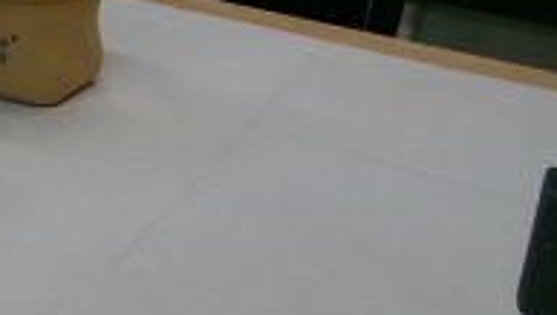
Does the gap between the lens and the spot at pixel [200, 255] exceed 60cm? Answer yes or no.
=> no
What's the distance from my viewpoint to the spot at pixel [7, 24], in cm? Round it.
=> 29
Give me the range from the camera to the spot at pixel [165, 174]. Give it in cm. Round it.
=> 28
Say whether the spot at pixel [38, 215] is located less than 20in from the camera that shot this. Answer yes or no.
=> yes
